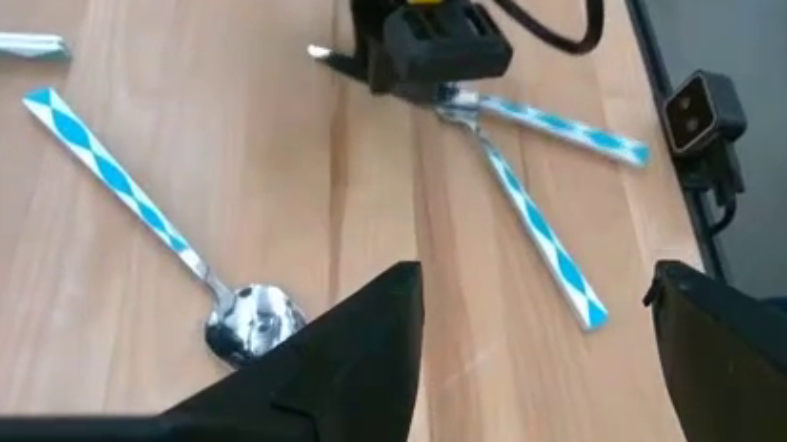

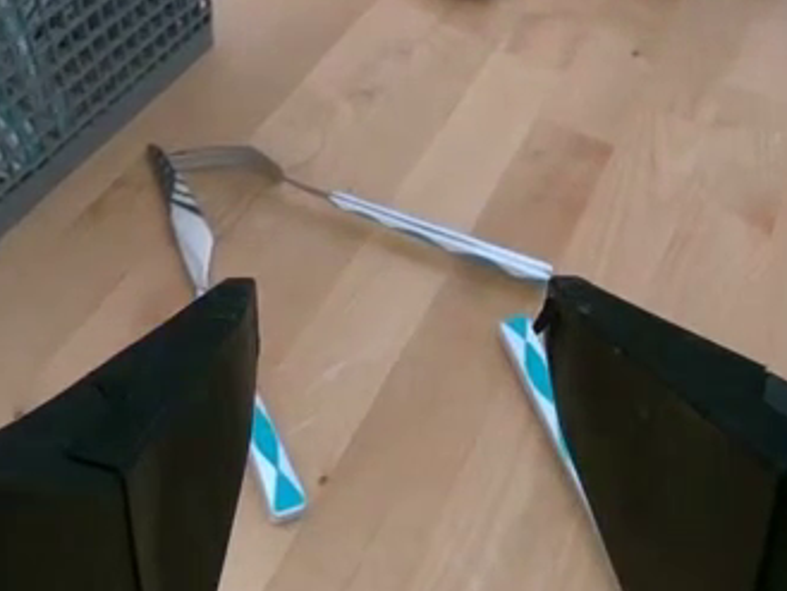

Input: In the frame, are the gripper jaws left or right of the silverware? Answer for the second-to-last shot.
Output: Right.
